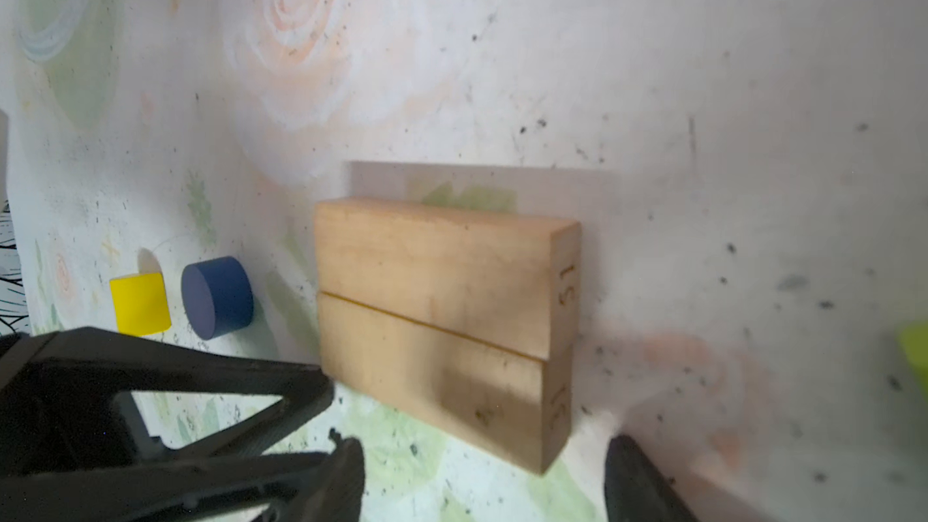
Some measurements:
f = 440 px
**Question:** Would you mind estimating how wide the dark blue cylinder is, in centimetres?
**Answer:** 2.9 cm

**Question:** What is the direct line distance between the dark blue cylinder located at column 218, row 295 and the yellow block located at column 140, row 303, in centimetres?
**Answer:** 10.0 cm

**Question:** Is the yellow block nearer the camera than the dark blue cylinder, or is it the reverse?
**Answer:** the dark blue cylinder

